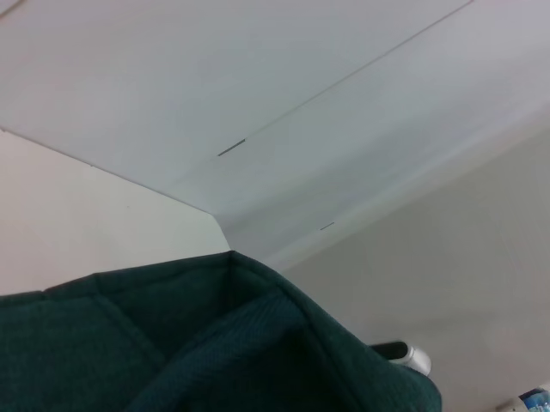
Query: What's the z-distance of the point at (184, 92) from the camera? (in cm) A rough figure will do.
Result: 54
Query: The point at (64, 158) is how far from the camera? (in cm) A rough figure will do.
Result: 55
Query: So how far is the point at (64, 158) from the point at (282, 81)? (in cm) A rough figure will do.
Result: 25
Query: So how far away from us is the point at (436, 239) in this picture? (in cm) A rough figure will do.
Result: 148
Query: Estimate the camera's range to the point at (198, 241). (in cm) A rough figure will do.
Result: 80
